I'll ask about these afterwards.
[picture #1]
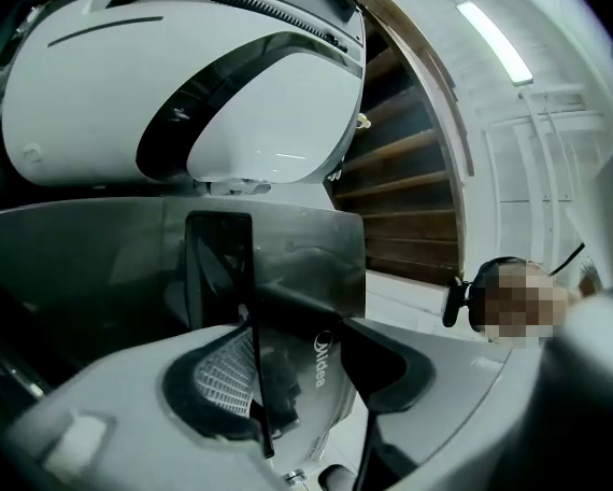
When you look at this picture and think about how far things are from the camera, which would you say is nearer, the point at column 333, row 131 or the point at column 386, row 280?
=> The point at column 333, row 131 is closer.
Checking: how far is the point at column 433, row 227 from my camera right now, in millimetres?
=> Looks like 1165 mm.
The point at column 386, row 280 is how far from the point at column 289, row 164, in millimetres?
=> Straight line: 1749 mm.
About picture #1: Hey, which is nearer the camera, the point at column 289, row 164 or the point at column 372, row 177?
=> The point at column 289, row 164 is closer.
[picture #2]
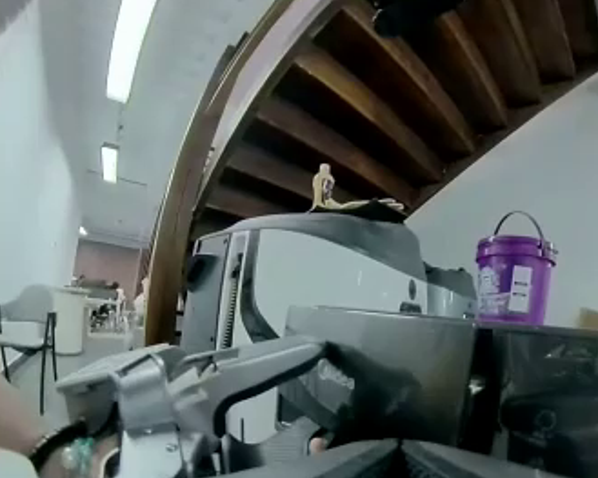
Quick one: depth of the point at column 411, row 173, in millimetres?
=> Around 1720 mm.
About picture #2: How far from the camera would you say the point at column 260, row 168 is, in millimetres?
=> Roughly 1509 mm.
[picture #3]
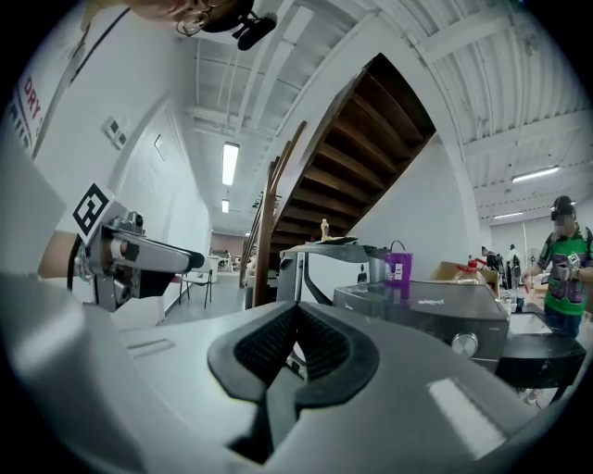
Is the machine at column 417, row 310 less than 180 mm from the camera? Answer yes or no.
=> No
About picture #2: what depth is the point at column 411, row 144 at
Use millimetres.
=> It's about 1497 mm away.
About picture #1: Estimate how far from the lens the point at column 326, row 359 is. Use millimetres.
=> 109 mm.
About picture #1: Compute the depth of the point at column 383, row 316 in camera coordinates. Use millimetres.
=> Close to 2012 mm.
